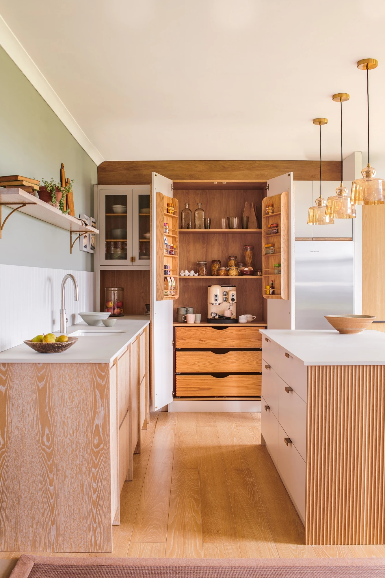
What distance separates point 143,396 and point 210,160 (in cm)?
253

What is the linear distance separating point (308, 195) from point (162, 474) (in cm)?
280

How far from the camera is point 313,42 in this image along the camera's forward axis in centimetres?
216

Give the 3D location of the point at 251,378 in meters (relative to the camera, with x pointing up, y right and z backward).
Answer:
(-0.88, 0.58, -4.04)

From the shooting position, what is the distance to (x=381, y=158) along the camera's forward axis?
160 inches

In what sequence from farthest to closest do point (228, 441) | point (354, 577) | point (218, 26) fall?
point (228, 441)
point (218, 26)
point (354, 577)

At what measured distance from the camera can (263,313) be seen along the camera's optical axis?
14.6ft

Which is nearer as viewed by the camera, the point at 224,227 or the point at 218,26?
the point at 218,26

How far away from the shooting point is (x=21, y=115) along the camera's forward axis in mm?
2314

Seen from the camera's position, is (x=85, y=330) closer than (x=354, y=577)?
No

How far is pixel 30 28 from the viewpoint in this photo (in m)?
2.05

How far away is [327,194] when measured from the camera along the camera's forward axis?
3.96 m

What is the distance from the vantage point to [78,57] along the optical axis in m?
2.33

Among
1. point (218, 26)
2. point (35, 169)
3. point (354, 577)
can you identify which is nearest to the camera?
point (354, 577)

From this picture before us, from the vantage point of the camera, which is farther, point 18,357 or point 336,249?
point 336,249

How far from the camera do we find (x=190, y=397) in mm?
4027

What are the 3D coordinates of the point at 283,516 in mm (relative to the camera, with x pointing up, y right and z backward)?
(-1201, 481, -2156)

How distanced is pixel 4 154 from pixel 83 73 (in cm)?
80

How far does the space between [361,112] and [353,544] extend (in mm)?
2823

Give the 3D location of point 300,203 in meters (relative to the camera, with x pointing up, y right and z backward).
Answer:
(0.82, 1.04, -3.94)

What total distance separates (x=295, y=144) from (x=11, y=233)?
108 inches

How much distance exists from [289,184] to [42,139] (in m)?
2.03

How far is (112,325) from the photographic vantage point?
316cm
